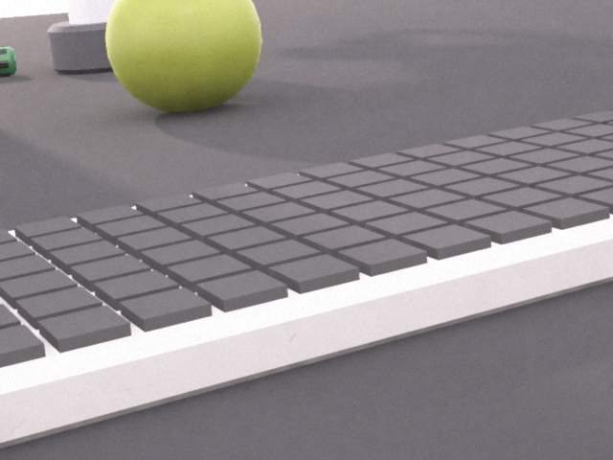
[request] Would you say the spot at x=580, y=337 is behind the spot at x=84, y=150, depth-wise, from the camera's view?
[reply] no
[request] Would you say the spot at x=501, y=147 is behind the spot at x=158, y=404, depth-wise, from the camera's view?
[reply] yes
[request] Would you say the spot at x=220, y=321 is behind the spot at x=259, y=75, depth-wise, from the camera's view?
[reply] no
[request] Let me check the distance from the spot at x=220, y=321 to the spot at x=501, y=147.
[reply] about 17.1 centimeters
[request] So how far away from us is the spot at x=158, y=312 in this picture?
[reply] about 26.7 centimeters
